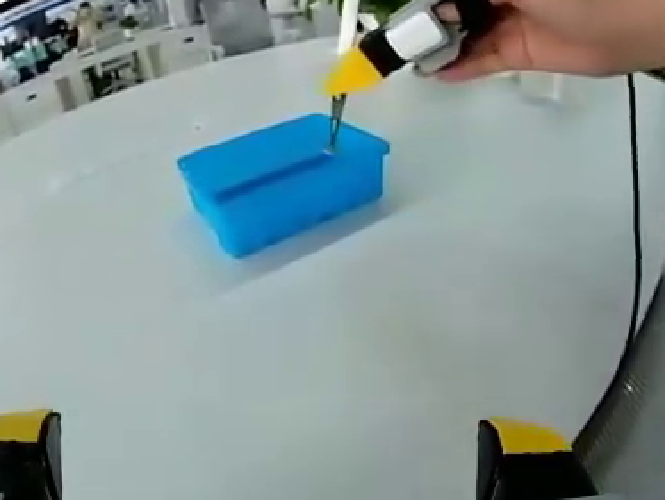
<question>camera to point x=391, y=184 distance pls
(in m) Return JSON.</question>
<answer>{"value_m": 0.378}</answer>
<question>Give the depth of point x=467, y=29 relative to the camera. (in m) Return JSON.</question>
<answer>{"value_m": 0.196}</answer>
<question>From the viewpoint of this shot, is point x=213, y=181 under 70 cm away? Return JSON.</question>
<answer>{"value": true}</answer>
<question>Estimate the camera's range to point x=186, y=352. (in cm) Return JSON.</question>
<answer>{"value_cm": 23.2}</answer>
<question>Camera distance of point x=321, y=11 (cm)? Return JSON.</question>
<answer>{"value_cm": 233.1}</answer>
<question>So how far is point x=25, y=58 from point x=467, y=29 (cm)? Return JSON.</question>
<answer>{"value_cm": 531.2}</answer>
